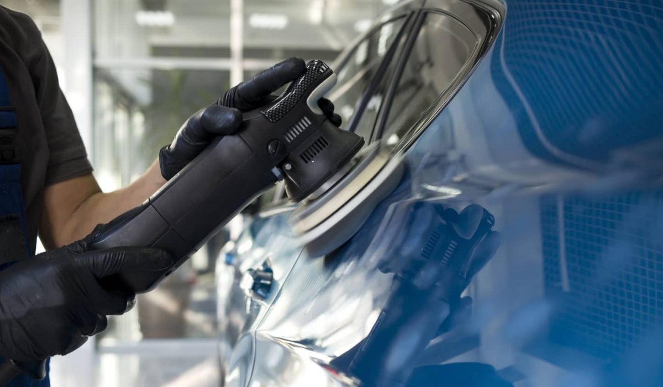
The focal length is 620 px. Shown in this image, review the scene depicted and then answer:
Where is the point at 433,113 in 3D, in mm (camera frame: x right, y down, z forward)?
(119, -93, 718)

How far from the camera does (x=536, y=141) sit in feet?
1.85

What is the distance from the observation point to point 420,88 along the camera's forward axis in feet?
3.39

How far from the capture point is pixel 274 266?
121cm

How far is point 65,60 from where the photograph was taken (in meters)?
5.65

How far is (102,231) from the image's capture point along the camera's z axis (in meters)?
0.95

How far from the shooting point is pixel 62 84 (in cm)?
573

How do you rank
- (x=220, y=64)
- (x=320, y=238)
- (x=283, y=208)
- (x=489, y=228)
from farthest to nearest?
(x=220, y=64), (x=283, y=208), (x=320, y=238), (x=489, y=228)

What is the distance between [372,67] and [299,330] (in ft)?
3.24

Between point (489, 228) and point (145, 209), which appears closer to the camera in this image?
point (489, 228)

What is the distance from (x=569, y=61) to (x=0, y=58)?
1069 mm

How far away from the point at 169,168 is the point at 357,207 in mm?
402

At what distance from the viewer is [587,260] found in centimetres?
47

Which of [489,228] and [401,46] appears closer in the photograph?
[489,228]

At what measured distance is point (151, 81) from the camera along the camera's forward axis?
586cm

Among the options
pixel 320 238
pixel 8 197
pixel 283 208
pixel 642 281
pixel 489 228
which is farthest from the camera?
pixel 283 208

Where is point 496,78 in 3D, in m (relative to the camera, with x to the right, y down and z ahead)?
(0.17, -0.12, 0.64)

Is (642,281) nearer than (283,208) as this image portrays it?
Yes

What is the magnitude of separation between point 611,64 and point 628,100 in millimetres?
44

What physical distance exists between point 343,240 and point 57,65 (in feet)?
19.2

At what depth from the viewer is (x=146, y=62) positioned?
5840 mm

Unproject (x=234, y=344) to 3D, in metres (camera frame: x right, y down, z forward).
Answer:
(-0.25, 0.38, 1.57)

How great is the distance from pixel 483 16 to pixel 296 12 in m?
5.57
